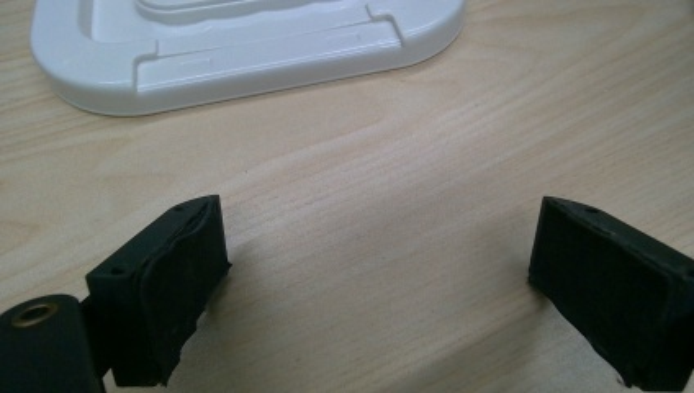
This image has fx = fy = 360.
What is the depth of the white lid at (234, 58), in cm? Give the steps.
Actual span ≈ 14.1 cm
Edges: (36, 58), (428, 58)
Span in the image = 428 − 36 = 392 px
Depth = focal length × actual span ÷ span in the image = 360 × 14.1 ÷ 392 = 12.9 cm
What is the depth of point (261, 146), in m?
0.12
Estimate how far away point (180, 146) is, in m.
0.12
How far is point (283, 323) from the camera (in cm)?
9.5
